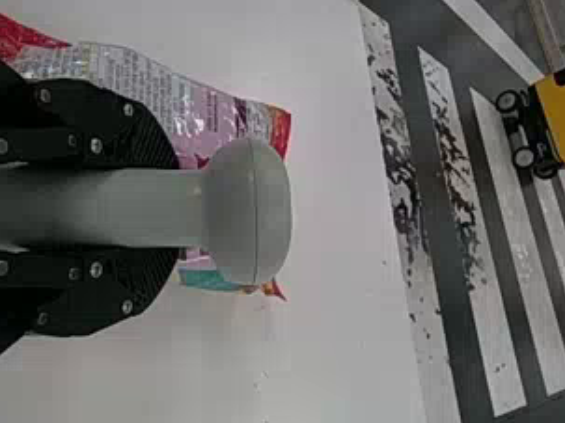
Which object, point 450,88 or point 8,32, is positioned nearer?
point 8,32

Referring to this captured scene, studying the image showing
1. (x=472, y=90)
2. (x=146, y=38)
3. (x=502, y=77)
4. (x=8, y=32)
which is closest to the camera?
(x=8, y=32)

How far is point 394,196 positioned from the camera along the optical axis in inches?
75.48

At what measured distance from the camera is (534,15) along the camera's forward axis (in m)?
5.846

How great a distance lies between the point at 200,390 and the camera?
292 millimetres

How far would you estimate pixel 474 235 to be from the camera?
92.87 inches

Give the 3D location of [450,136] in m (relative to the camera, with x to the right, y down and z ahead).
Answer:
(1.088, -0.484, 2.556)

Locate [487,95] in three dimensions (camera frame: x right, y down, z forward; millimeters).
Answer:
(1738, -980, 3310)

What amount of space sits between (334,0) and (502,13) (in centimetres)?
521.2

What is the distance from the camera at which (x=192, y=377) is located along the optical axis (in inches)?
11.48

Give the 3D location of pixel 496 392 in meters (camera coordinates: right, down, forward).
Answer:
(1.088, 0.920, 1.997)

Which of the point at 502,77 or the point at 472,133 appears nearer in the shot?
the point at 472,133

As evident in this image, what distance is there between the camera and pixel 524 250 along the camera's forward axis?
281.5 centimetres

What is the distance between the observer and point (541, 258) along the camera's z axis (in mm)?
2992

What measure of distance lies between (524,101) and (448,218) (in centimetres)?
176.1

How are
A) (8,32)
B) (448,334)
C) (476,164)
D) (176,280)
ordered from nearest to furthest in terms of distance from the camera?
1. (8,32)
2. (176,280)
3. (448,334)
4. (476,164)

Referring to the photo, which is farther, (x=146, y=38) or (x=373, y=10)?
(x=373, y=10)

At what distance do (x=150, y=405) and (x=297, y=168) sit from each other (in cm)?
25.3

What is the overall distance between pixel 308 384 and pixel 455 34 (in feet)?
11.860

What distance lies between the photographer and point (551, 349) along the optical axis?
2600 mm

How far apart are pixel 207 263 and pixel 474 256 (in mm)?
2343

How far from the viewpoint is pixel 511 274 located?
254.4cm

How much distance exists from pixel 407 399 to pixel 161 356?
27.9 centimetres
